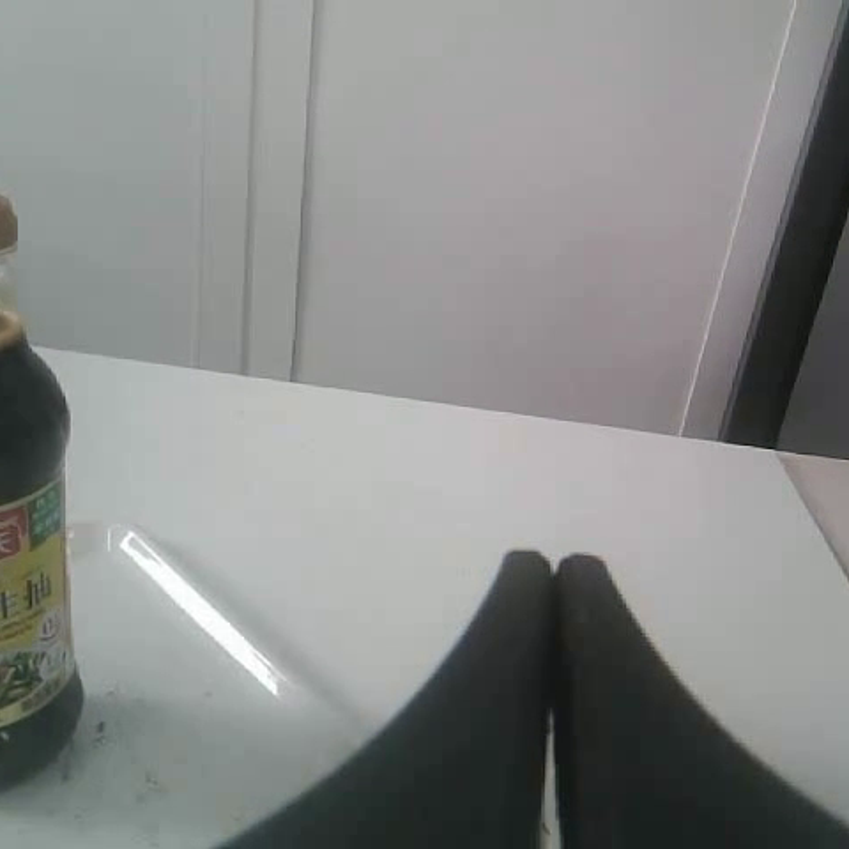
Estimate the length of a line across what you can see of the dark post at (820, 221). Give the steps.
True span ~ 7.1 cm
Edge pixels: (788, 212), (842, 227)
Span in pixels = sqrt((842 - 788)**2 + (227 - 212)**2) = 56 px
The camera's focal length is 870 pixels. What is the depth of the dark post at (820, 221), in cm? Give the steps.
Distance = focal length * true span / span in pixels = 870 * 7.1 / 56 = 110.3 cm
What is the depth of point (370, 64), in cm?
104.7
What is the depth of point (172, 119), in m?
1.06
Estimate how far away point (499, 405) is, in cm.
122.0
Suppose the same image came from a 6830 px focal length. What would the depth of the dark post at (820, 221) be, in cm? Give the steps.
Distance = focal length * true span / span in pixels = 6830 * 7.1 / 56 = 865.9 cm
